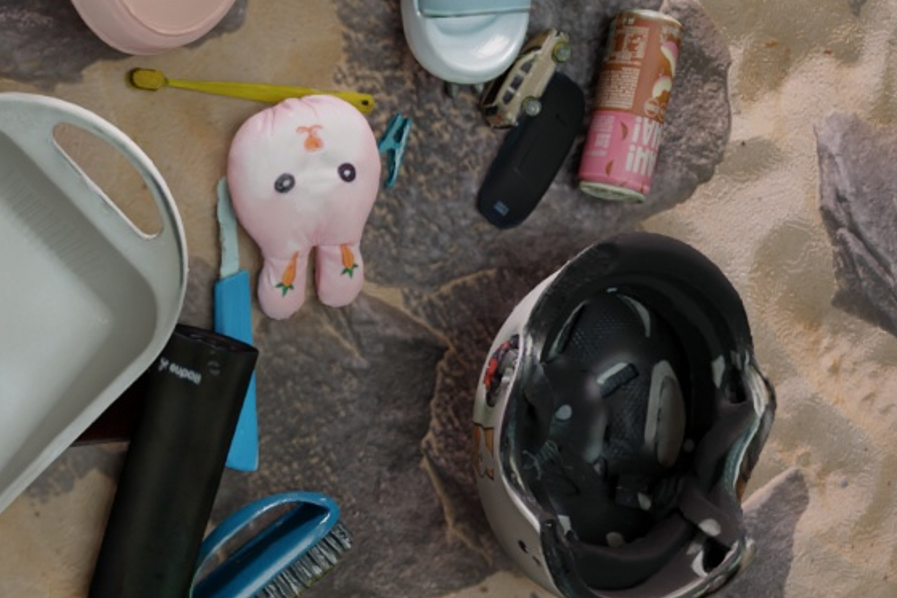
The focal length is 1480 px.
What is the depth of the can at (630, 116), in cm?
117.0
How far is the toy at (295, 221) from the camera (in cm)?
105.8
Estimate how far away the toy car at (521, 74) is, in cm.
113.8
